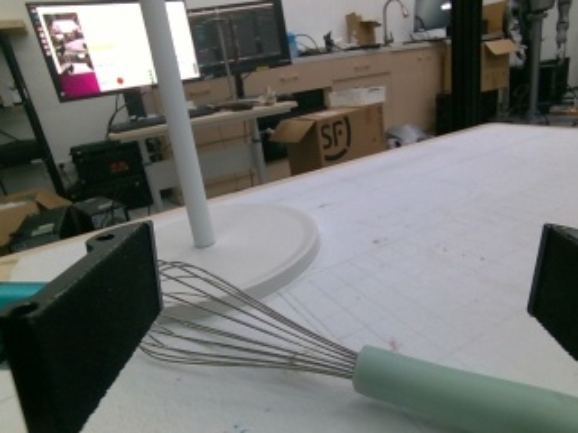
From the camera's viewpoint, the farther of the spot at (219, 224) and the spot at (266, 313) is the spot at (219, 224).
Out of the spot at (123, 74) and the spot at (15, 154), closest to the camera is the spot at (123, 74).
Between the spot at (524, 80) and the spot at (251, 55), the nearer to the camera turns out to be the spot at (251, 55).
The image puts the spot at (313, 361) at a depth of 0.21 metres.
